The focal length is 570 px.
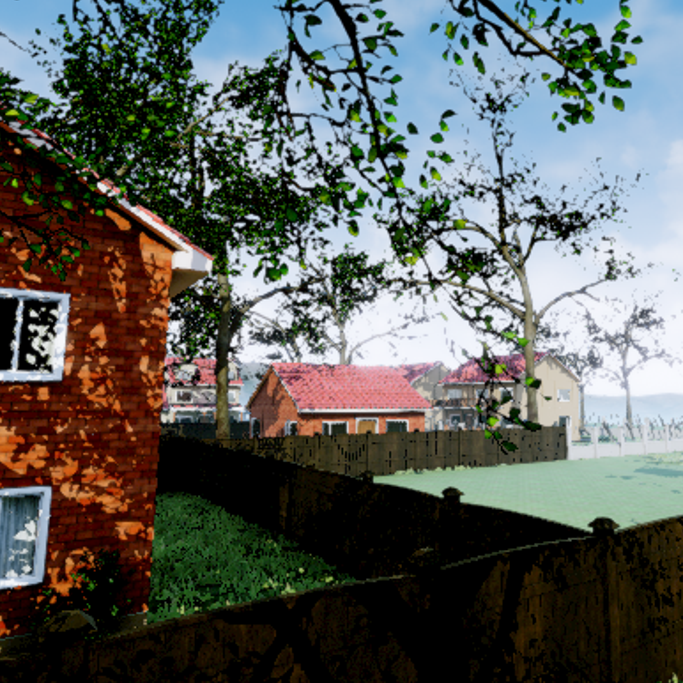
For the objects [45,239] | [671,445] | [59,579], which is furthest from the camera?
[671,445]

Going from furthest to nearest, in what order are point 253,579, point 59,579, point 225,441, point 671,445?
point 671,445 → point 225,441 → point 253,579 → point 59,579

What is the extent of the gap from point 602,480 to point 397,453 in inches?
453

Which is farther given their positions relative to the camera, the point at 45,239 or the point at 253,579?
the point at 253,579

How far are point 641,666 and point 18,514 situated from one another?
9391mm

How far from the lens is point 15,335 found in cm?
964

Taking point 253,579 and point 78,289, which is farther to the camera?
point 253,579

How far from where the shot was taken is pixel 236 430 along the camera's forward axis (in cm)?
5273

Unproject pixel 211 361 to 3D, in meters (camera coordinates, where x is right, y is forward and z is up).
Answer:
(-15.97, 75.48, -2.46)

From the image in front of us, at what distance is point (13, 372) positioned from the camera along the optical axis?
9457 millimetres

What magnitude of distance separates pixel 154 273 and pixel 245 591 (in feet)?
23.9

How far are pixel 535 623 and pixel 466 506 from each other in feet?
11.0

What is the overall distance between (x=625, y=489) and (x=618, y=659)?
21589mm

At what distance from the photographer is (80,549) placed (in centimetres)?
966

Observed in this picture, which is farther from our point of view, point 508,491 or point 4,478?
point 508,491

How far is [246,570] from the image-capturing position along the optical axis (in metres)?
14.2

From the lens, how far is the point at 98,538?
979 centimetres

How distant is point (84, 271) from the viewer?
999 cm

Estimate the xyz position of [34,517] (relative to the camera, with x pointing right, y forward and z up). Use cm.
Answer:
(-460, 956, -267)

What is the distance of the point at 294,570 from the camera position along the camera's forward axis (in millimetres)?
14726

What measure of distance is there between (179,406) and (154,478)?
200ft

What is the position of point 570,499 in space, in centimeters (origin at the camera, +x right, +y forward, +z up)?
(998, 2364, -684)

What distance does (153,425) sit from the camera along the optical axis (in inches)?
404
